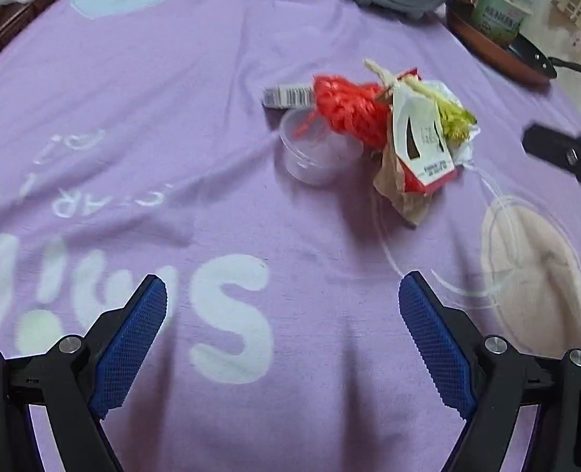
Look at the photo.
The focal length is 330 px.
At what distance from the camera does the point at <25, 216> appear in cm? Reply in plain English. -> The depth is 15.7cm.
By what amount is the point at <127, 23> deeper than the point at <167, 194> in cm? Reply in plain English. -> Roughly 9.1cm farther from the camera.
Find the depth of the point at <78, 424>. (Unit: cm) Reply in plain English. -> 4.9cm from the camera.
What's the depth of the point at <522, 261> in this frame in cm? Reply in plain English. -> Roughly 21.9cm.
